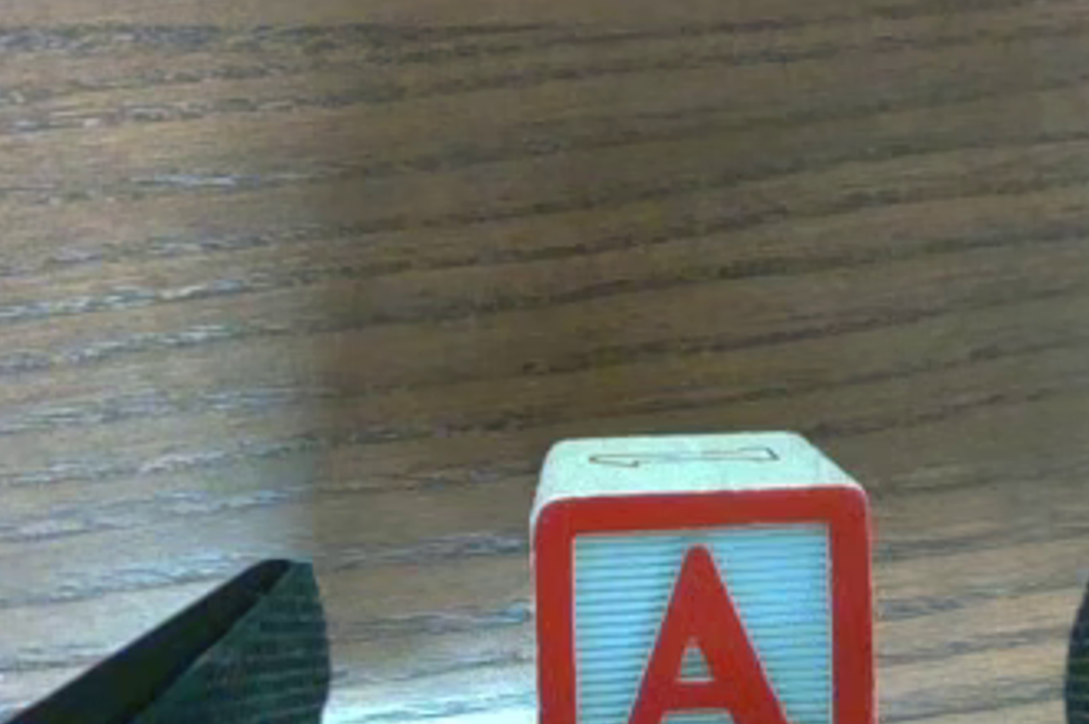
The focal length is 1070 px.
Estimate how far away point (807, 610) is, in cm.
9.1
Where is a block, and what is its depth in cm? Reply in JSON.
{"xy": [699, 531], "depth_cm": 9.1}
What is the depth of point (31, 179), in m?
0.12
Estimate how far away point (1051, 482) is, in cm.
12.6
